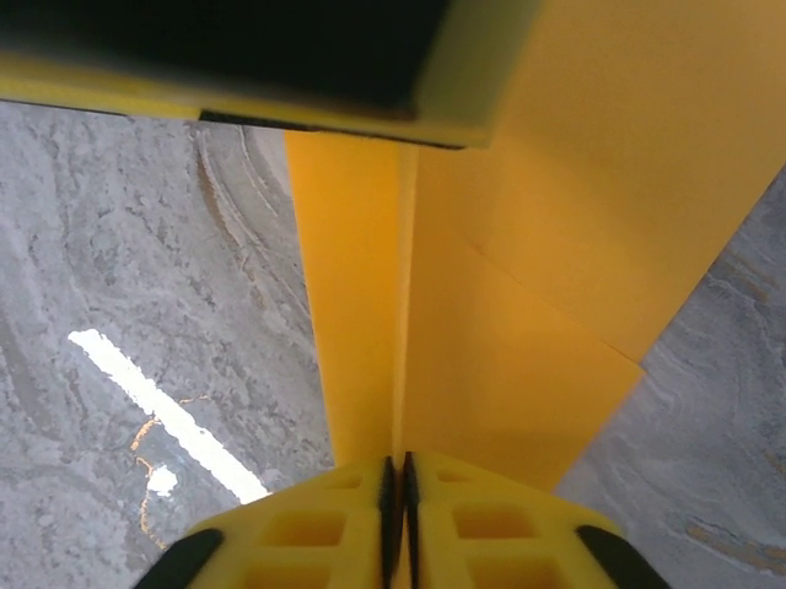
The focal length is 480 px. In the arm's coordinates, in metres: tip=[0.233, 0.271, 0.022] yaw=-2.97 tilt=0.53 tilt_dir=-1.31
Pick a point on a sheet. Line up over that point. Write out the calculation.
Sheet: pixel (517, 369)
Going straight down, the gripper lands at: (402, 463)
Offset right in the image ~ 0.025 m
Offset up in the image ~ 0.019 m
Image right, in the arm's axes = (cos(yaw), sin(yaw)) = (cos(-2.97), sin(-2.97)) = (-0.985, -0.171)
Image up, in the arm's axes = (-sin(yaw), cos(yaw)) = (0.171, -0.985)
Move = offset right * image right + offset up * image up = 0.025 * (-0.985, -0.171) + 0.019 * (0.171, -0.985) = (-0.021, -0.023) m
Target = tip + move = (0.233, 0.271) + (-0.021, -0.023) = (0.212, 0.248) m
Length of the move = sqrt((-0.021)**2 + (-0.023)**2) = 0.031 m
Lined up before the move (within 0.02 m)? 0.031 >= 0.02, so no
